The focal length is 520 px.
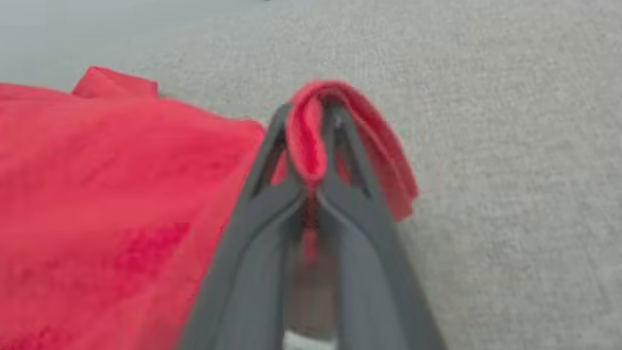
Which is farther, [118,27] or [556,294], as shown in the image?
[118,27]

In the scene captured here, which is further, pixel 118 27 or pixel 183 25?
pixel 118 27

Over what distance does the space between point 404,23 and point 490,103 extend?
0.279 ft

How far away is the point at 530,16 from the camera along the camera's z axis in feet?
0.827

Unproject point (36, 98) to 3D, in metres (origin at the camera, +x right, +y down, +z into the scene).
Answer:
(-0.127, -0.036, 0.238)

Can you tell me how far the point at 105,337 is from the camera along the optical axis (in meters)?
0.175

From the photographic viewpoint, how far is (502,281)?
172 millimetres

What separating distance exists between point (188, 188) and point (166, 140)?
0.86 inches

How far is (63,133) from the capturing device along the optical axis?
0.206 m

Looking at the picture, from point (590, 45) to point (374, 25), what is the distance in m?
0.113

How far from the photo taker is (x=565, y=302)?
0.162 metres

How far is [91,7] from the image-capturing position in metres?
0.678

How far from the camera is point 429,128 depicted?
0.221 metres

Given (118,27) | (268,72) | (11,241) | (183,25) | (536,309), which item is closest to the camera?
(536,309)

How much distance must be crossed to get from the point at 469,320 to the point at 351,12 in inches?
7.92

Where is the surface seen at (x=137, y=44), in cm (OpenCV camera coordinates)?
(-12.7, -9.6, 37.2)

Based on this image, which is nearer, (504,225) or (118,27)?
(504,225)

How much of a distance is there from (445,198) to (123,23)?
0.620 m

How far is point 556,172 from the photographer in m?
0.190

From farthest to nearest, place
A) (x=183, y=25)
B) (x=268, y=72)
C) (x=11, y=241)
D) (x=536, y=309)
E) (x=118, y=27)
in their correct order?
(x=118, y=27), (x=183, y=25), (x=268, y=72), (x=11, y=241), (x=536, y=309)

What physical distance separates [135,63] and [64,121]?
147mm

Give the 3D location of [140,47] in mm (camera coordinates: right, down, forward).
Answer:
(-123, -92, 367)

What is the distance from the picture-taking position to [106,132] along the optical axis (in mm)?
204
